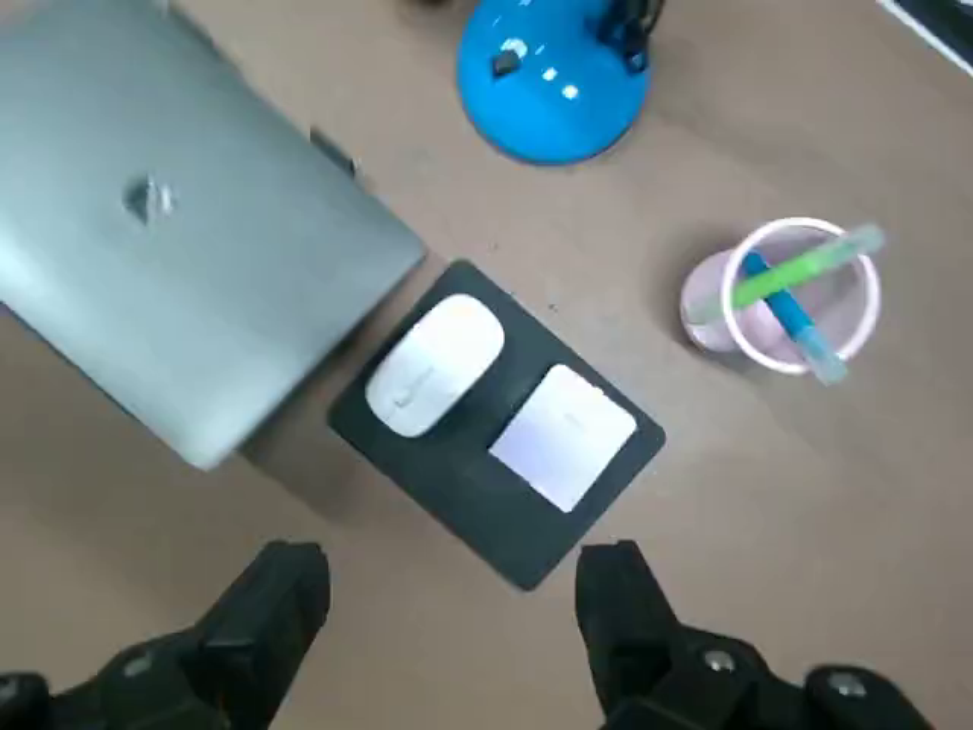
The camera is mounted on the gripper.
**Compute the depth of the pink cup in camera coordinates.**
Close to 35.1cm.

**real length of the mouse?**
It comes to about 10.6cm.

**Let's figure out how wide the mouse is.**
5.5cm wide.

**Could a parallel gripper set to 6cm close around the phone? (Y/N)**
N.

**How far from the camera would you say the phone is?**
40.8cm from the camera.

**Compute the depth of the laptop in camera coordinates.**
Maybe 35.6cm.

